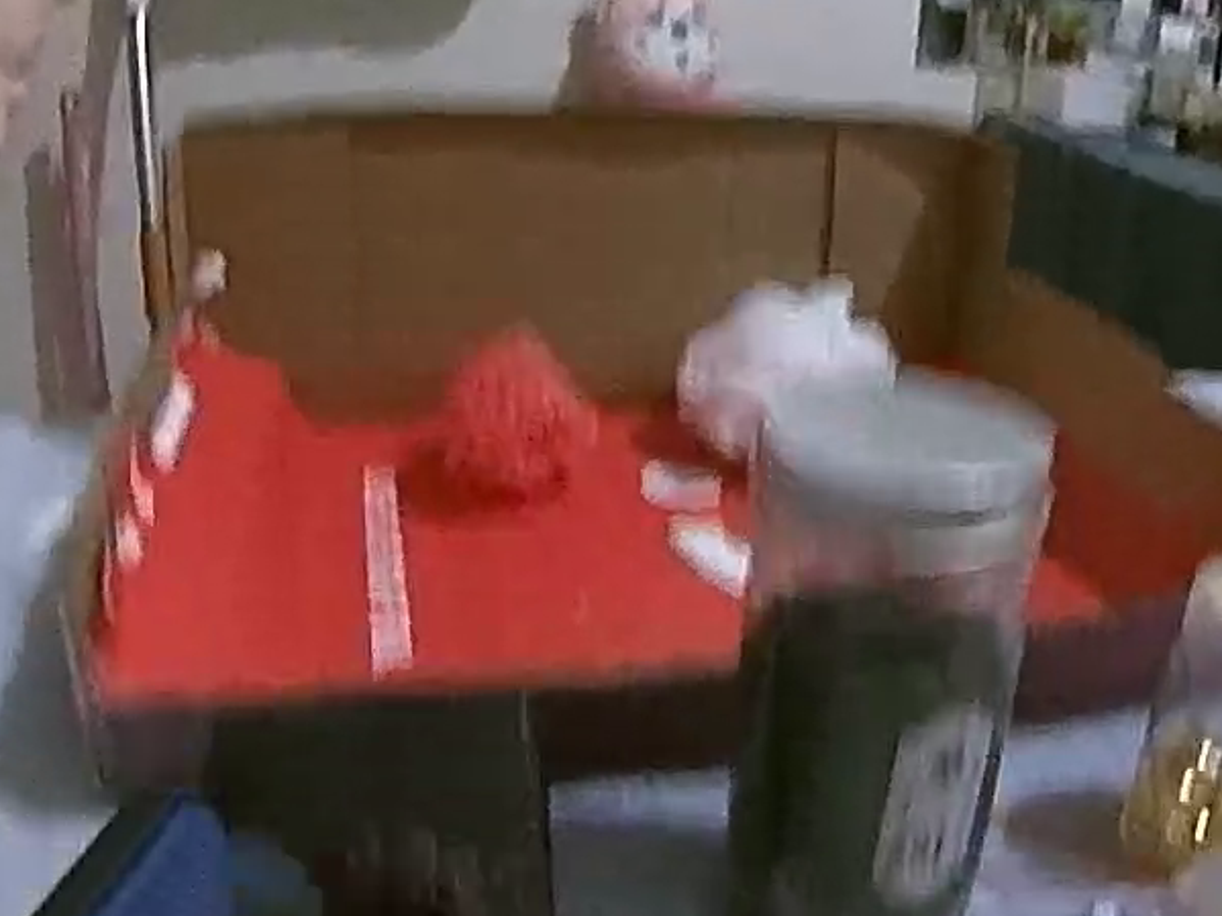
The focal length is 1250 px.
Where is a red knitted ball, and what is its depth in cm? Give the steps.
Position in the image: (500, 415)
Opposite edges: (466, 489), (557, 364)
Size in the image = √((557 − 466)² + (489 − 364)²) = 155 px
Real size ≈ 5.7 cm
Depth = focal length × real size / size in the image = 1250 × 5.7 / 155 = 46.0 cm
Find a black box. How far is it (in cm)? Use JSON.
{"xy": [390, 823], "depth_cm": 20.7}
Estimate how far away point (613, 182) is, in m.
0.519
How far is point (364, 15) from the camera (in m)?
1.252
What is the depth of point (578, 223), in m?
0.521
